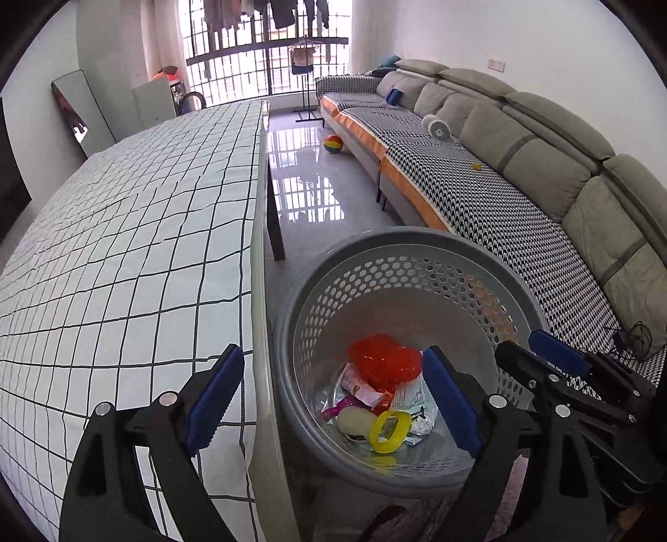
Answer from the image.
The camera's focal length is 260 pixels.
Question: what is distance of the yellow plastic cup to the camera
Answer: The range from the camera to the yellow plastic cup is 33.6 centimetres.

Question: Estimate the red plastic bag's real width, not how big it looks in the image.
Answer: Edge to edge, the red plastic bag spans 7.8 centimetres.

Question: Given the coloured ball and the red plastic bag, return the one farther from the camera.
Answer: Of the coloured ball and the red plastic bag, the more distant from the viewpoint is the coloured ball.

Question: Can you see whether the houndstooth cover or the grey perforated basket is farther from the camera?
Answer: Between the grey perforated basket and the houndstooth cover, the one that lies farther from the camera is the houndstooth cover.

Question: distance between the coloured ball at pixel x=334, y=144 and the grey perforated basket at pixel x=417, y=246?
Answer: A string stretched from the coloured ball to the grey perforated basket would measure 199.7 centimetres.

